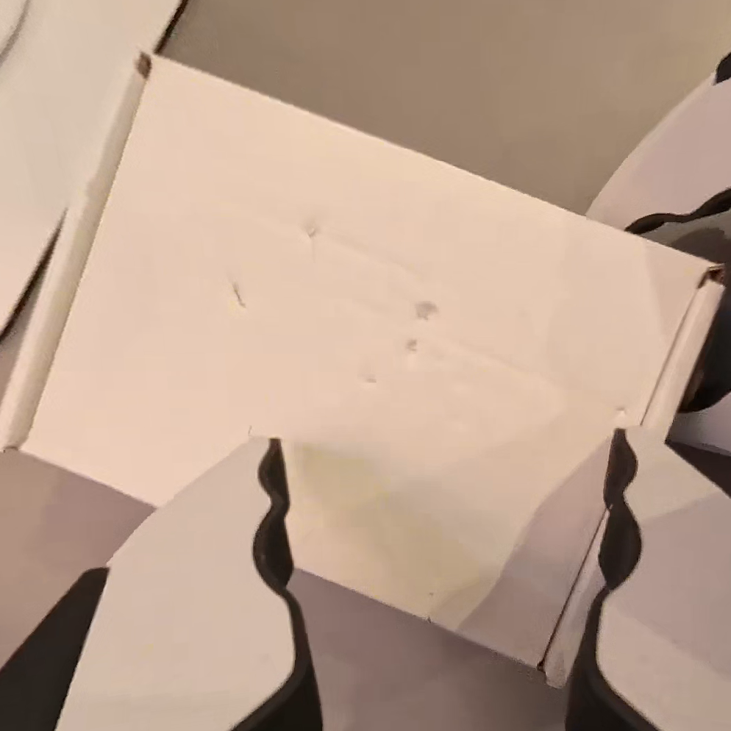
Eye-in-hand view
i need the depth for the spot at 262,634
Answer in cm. 7.4 centimetres.
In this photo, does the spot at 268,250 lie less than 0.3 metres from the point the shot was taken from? Yes.
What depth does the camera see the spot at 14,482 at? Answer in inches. The spot at 14,482 sits about 9.0 inches away.
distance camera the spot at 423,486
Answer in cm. The spot at 423,486 sits about 14.2 centimetres away.
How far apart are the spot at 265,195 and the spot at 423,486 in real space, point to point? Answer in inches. I get 3.2 inches.
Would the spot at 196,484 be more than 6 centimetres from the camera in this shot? Yes.
